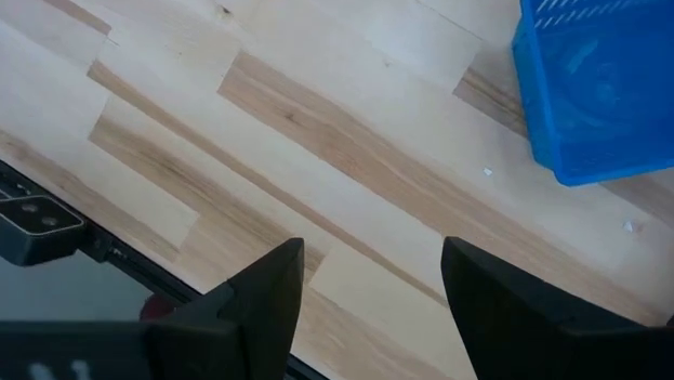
Q1. Looking at this photo, what's the depth of the point at (x=316, y=172)? Use a full sentence.
A1. The camera's distance to the point at (x=316, y=172) comes out to 26.8 cm.

Q2. If I'm looking through this camera, how far away is the point at (x=250, y=290)? Use a full sentence.
A2. In camera coordinates, the point at (x=250, y=290) has a depth of 7.0 cm.

Q3. How far into the scene is the point at (x=29, y=133), counting from the camera? Use a full sentence.
A3. The depth at the point at (x=29, y=133) is 29.1 cm.

Q4. What's the distance between the point at (x=289, y=196) and the point at (x=220, y=192)? Use a full sentence.
A4. From the point at (x=289, y=196) to the point at (x=220, y=192) it is 5.6 cm.

Q5. I'd like the distance from the camera to the point at (x=220, y=192). Use a full sentence.
A5. The z-distance from the camera to the point at (x=220, y=192) is 27.6 cm.

Q6. The point at (x=216, y=54) to the point at (x=29, y=133), how far? Use a full sentence.
A6. The point at (x=216, y=54) and the point at (x=29, y=133) sit about 17.3 cm from each other.

Q7. Looking at this photo, what's the depth of the point at (x=216, y=54)? Use a full sentence.
A7. From the lens, the point at (x=216, y=54) is about 27.1 cm away.

